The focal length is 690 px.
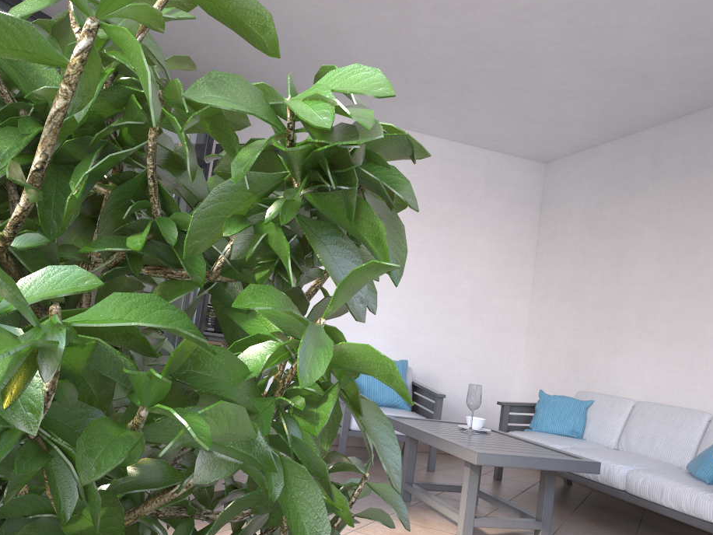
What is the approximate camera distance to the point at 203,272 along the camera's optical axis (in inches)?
13.5

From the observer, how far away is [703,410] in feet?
15.0

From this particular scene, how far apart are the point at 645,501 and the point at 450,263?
3026 millimetres

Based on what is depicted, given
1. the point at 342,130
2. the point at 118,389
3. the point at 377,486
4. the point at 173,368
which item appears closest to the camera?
the point at 173,368

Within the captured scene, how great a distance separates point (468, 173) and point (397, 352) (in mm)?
1835

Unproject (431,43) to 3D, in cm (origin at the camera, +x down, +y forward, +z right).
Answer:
(-146, 452, 49)

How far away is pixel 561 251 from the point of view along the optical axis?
6347mm

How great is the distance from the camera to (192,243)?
0.32 m

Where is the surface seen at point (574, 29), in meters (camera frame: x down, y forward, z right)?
(-1.41, 4.09, 1.29)

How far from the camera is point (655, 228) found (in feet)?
17.2

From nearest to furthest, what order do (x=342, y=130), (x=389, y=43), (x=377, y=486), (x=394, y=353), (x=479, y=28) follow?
(x=342, y=130) → (x=377, y=486) → (x=479, y=28) → (x=389, y=43) → (x=394, y=353)

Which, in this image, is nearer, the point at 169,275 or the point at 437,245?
the point at 169,275

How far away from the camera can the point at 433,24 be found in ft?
14.0

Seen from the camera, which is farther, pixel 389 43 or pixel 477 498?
pixel 389 43

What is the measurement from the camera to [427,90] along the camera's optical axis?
5.35 m

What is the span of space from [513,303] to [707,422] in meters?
2.52

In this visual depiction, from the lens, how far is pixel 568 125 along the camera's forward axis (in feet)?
18.7

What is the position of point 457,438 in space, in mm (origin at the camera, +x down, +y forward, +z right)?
(920, 3682, 542)

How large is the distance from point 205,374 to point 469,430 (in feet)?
12.9

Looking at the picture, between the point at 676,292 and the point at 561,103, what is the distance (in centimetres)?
164

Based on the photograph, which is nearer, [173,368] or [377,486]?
[173,368]

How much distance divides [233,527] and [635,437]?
4.72 m

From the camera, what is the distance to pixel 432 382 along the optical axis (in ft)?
20.7
